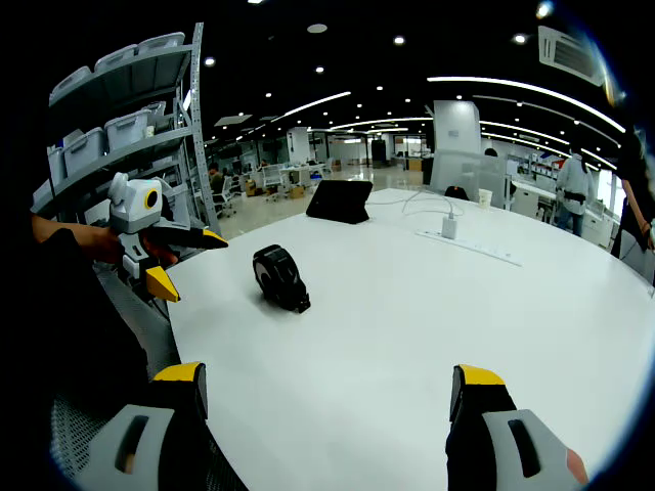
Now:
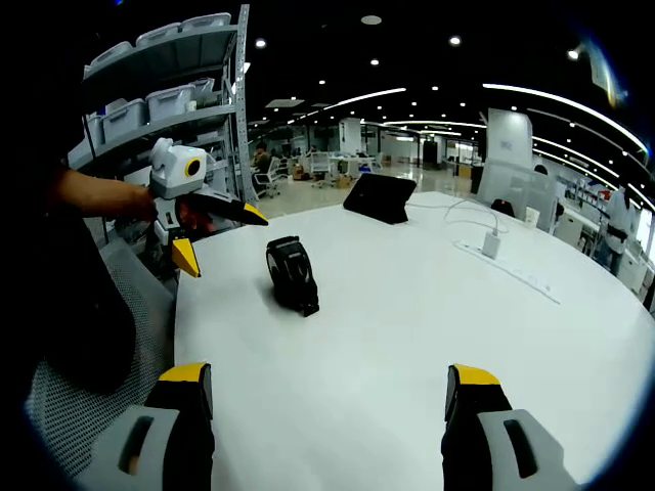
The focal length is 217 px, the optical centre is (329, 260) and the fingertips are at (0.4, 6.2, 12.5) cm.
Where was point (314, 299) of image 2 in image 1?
[304, 296]
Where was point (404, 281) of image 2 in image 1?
[378, 271]
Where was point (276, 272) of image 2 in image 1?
[267, 278]
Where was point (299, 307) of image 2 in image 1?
[292, 306]
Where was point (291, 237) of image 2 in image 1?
[274, 246]
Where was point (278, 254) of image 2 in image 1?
[268, 261]
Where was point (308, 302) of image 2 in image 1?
[300, 300]
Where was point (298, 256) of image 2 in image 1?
[285, 259]
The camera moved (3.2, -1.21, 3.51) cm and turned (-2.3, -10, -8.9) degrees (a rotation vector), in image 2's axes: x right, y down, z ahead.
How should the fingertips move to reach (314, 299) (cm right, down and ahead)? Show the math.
In image 1: (304, 296)
Lens distortion: small
With the camera's turn undone = (304, 296) rotated by (2.3, 10, 8.9) degrees = (337, 286)
Parallax in x = 337 − 314 = 23 px
Pixels from centre = 337 − 329 = 8 px
Depth = (focal length × move right − pixels from centre × move ahead) / parallax = (217 × 3.2 − 8 × 3.51) / 23 = (694.4 − 28.08) / 23 = 666.32 / 23 = 29.0 cm
Right of the camera = (x − centre x) × depth / focal length = (314 − 329) × 29.0 / 217 = -2.0 cm
Down from the camera = (y − centre y) × depth / focal length = (299 − 260) × 29.0 / 217 = 5.2 cm
From the fingertips = (right, down, depth) − fingertips = (-2.0, 5.2, 29.0) − (0.4, 6.2, 12.5) = (-2.4, -1.0, 16.5) cm
Between the fingers? no
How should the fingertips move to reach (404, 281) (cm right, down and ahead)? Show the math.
In image 1: (378, 271)
Lens distortion: too large to triangulate
Estimated depth ≈ 33.8 cm
Right of the camera ≈ 12.3 cm
Down from the camera ≈ 3.5 cm
From the fingertips = (right, down, depth) − fingertips = (12.3, 3.5, 33.8) − (0.4, 6.2, 12.5) = (11.9, -2.7, 21.3) cm
Between the fingers? no
